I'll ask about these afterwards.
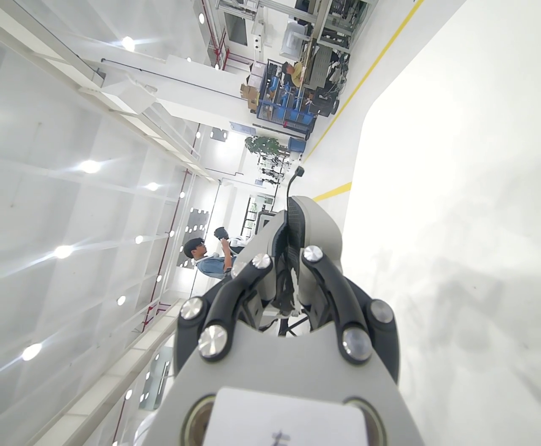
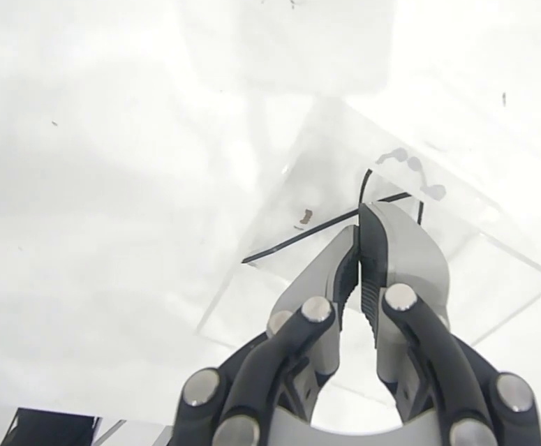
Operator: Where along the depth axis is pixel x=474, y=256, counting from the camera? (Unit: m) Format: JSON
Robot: {"value_m": 0.13}
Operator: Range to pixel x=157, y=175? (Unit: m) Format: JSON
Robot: {"value_m": 0.15}
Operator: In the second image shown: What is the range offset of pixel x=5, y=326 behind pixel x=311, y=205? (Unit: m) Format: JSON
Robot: {"value_m": 0.09}
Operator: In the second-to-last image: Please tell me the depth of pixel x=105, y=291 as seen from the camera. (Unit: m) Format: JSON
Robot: {"value_m": 4.39}
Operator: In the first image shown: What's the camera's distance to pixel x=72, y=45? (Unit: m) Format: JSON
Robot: {"value_m": 3.28}
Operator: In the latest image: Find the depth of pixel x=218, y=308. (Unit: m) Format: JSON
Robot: {"value_m": 0.18}
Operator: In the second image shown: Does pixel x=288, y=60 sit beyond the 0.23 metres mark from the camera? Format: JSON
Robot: {"value": false}
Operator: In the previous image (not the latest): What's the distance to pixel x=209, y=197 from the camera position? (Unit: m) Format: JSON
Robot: {"value_m": 6.82}
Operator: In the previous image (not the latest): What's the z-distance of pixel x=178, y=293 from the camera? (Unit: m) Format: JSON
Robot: {"value_m": 6.54}
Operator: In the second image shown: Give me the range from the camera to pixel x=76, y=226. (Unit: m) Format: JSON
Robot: {"value_m": 0.17}
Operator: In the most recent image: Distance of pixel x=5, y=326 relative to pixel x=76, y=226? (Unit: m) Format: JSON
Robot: {"value_m": 0.10}
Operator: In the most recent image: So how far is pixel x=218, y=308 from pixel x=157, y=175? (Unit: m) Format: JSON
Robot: {"value_m": 0.08}
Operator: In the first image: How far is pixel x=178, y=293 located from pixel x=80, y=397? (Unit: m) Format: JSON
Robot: {"value_m": 2.86}
